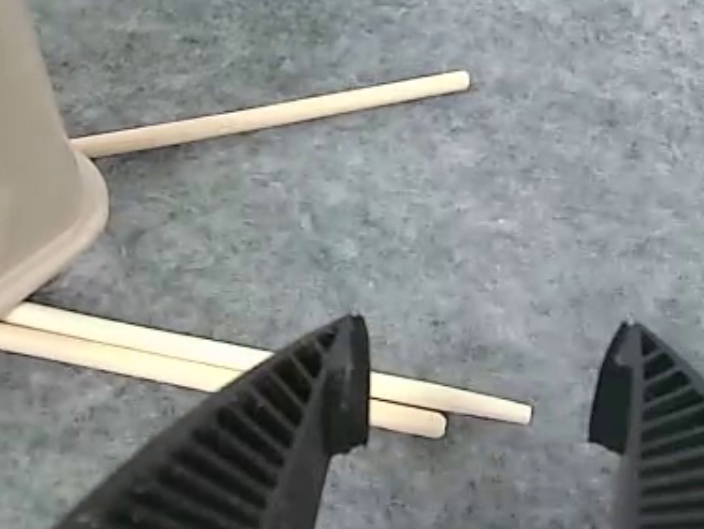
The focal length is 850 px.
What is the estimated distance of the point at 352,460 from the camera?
0.602 ft

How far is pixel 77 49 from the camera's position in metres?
0.237

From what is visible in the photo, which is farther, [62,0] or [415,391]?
[62,0]

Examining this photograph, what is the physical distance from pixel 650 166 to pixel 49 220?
0.489 ft

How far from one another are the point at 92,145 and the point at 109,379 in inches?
2.43

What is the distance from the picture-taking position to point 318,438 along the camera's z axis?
0.117 m

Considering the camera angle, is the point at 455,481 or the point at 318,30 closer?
the point at 455,481

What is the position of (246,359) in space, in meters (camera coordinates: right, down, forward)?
(-0.023, 0.021, 0.192)

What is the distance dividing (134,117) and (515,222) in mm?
103

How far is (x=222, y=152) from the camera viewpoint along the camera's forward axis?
0.722 ft

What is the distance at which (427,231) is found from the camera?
0.691 ft

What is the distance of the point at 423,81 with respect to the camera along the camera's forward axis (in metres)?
0.231

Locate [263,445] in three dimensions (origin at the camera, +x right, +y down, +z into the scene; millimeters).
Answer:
(-10, 22, 106)

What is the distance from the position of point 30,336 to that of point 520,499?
0.361 ft

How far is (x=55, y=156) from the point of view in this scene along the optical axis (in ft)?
0.590

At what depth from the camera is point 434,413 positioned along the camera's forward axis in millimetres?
187

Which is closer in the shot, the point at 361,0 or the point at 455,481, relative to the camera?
the point at 455,481

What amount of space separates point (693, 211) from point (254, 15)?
13.4 centimetres

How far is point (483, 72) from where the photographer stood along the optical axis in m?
0.237

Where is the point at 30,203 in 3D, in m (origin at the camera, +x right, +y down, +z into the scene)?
(-0.067, -0.013, 0.183)

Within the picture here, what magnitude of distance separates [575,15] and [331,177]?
9.5cm
